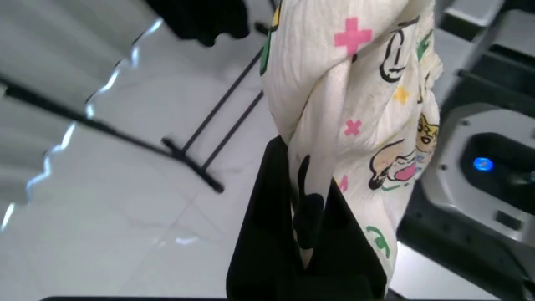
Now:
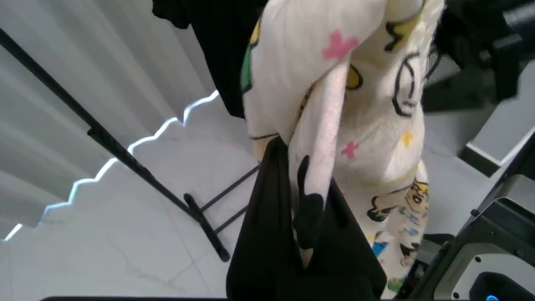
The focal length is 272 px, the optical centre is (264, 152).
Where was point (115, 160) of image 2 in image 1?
[75, 123]
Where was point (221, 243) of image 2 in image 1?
[212, 178]
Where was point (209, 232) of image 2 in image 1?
[197, 169]
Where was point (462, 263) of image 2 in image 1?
[447, 132]
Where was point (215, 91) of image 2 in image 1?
[158, 17]
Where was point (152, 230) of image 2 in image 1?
[140, 181]
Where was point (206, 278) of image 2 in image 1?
[207, 214]
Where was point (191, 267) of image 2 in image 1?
[189, 206]
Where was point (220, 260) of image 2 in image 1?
[215, 193]
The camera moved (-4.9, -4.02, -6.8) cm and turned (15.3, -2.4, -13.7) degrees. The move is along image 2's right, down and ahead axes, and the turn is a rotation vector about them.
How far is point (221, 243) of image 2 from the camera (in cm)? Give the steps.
In image 1: (212, 178)
Lens distortion: small
Without the rotation = (212, 178) rotated by (-15.3, 2.4, 13.7) degrees = (207, 241)
Disparity in x = 207 - 221 = -14 px
Pixels from centre = 207 - 264 = -57 px
Depth = (focal length × move right - pixels from centre × move ahead) / disparity = (272 × (-4.9) - (-57) × (-6.8)) / (-14) = (-1332.8 - 387.6) / (-14) = -1720.4 / (-14) = 122.9 cm
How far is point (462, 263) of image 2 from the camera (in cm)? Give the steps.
In image 1: (447, 132)
Lens distortion: small
Without the rotation = (447, 132) rotated by (-15.3, 2.4, 13.7) degrees = (462, 254)
Disparity in y = 254 - 263 = -9 px, too small to triangulate
Depth ≈ 38.2 cm
